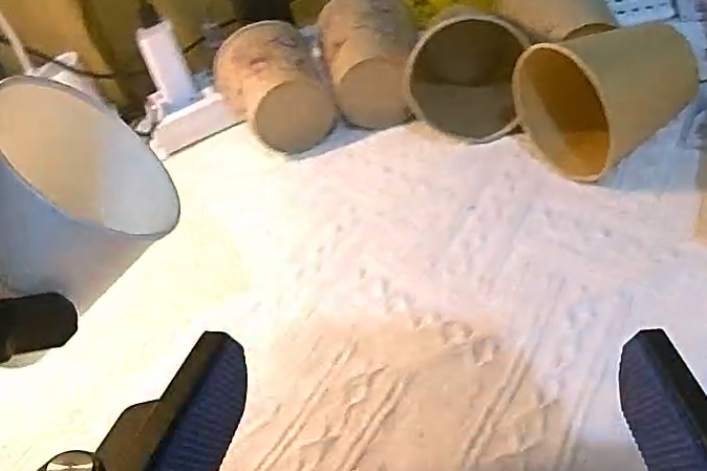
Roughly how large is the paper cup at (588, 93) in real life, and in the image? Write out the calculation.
Real size ≈ 9.4 cm
Edge pixels: (531, 141), (670, 26)
Size in pixels = √((670 − 531)² + (141 − 26)²) = 180 px
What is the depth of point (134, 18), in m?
0.48
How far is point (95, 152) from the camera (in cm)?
19.7
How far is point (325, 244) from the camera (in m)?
0.32
